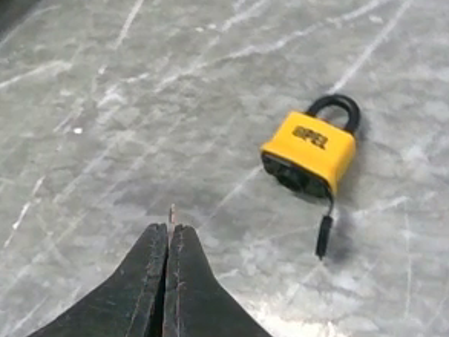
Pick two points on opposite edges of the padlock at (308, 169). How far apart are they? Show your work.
Physical size: about 4.7 cm
Opposite edges: (262, 155), (340, 179)
Size in the image = sqrt((340 - 262)^2 + (179 - 155)^2) = 82 px
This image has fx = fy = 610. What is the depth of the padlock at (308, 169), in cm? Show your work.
Depth = focal length * physical size / size in the image = 610 * 4.7 / 82 = 35.0 cm
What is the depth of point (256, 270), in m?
0.357
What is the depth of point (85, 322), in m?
0.086
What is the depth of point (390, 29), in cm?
39.9
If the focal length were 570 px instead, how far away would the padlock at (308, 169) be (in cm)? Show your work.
Depth = focal length * physical size / size in the image = 570 * 4.7 / 82 = 32.7 cm
